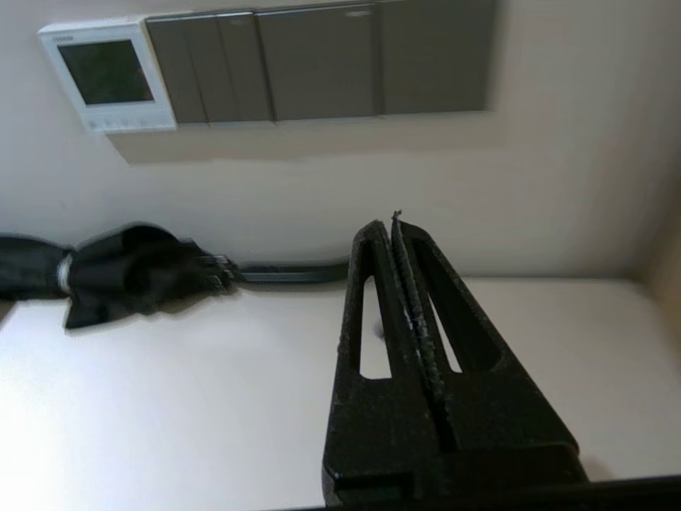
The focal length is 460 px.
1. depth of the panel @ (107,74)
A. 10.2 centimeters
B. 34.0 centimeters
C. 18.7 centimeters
B. 34.0 centimeters
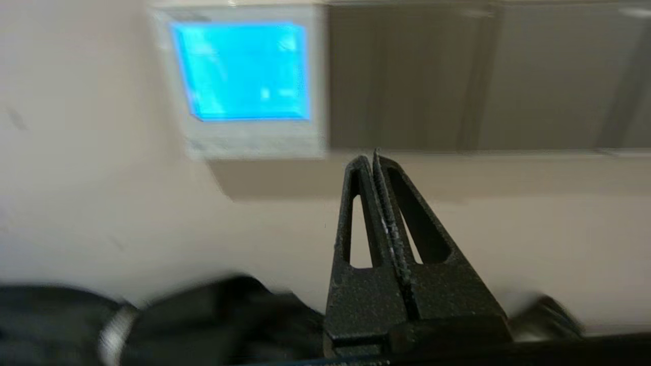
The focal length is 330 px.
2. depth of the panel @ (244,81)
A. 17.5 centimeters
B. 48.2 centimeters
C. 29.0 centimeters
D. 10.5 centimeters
A. 17.5 centimeters
